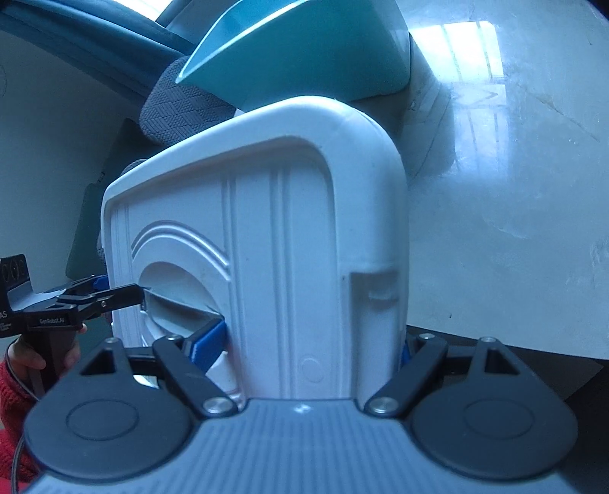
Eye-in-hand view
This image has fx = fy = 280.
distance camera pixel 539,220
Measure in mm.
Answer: 255
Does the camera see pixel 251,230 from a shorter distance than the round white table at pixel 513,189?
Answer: Yes.
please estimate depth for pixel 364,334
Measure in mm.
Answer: 93
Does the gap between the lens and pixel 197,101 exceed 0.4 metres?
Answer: Yes.
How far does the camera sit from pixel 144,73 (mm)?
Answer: 1160
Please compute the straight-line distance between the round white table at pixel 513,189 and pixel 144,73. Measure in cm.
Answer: 169.7
